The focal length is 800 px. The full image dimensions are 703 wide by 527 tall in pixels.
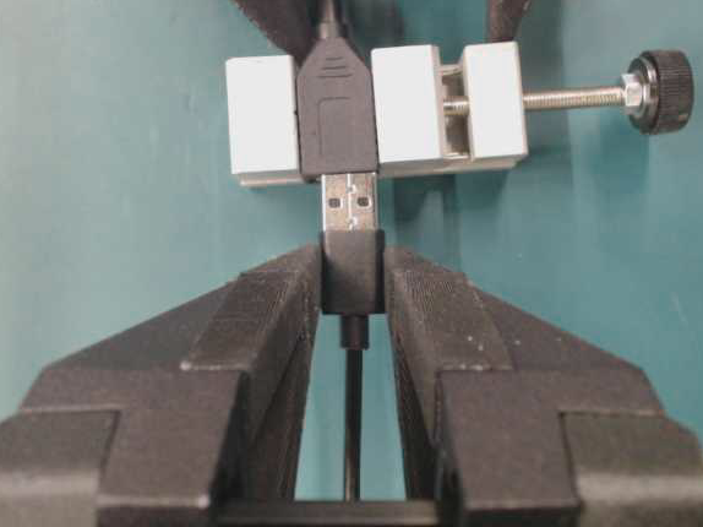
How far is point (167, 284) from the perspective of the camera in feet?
0.559

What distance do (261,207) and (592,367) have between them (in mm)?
100

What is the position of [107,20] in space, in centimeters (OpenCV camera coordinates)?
(-5.4, -5.3, 17.5)

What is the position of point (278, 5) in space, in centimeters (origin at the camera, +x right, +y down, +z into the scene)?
(-1.3, -4.6, 14.3)

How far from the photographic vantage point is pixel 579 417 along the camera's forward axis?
3.02 inches

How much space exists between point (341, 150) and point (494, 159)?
0.098 feet

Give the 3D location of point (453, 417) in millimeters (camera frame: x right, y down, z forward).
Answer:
(10, 15, 77)

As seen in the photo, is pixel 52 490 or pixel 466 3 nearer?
pixel 52 490

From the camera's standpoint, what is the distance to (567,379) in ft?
0.272

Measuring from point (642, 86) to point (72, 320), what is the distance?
125mm

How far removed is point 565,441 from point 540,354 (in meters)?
0.018

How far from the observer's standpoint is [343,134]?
0.149 meters

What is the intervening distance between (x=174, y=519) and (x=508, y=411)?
0.033m

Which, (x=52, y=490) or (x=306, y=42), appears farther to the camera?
(x=306, y=42)

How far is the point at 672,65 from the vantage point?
0.492ft

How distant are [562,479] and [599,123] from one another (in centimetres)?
12.2

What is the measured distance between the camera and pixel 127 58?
17.4 cm

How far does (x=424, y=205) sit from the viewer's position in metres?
0.172

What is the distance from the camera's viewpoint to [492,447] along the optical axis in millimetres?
73

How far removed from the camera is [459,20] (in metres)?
0.173

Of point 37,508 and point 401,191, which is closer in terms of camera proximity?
point 37,508
